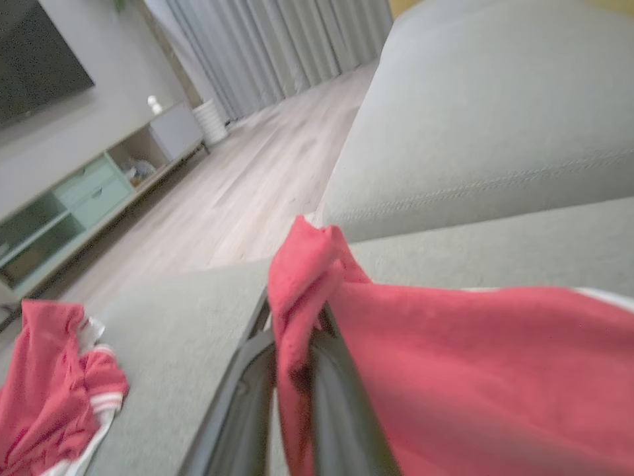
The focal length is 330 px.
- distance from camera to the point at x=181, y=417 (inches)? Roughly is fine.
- approximately 9 in
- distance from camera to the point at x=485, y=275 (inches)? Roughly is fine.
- approximately 9 in
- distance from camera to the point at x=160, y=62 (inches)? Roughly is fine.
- approximately 121 in
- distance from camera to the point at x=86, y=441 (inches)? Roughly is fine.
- approximately 9 in
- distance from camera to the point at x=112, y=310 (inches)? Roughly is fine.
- approximately 18 in
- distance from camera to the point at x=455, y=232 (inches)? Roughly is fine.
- approximately 12 in
